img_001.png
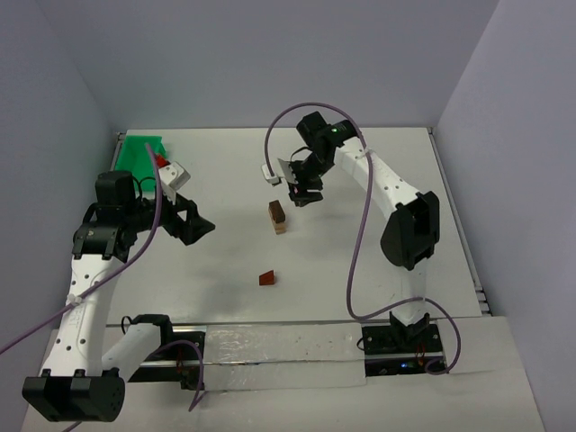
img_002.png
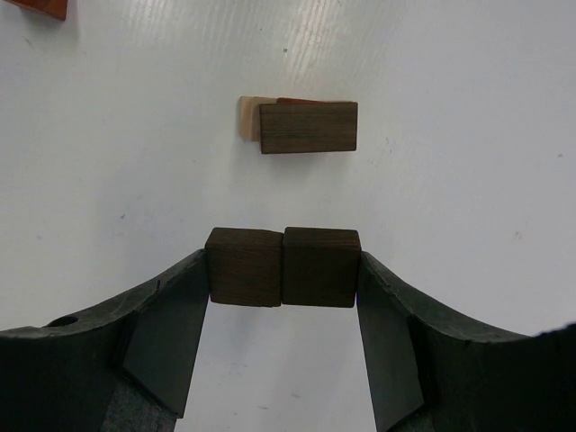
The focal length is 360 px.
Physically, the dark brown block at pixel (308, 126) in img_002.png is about 2 inches in length.
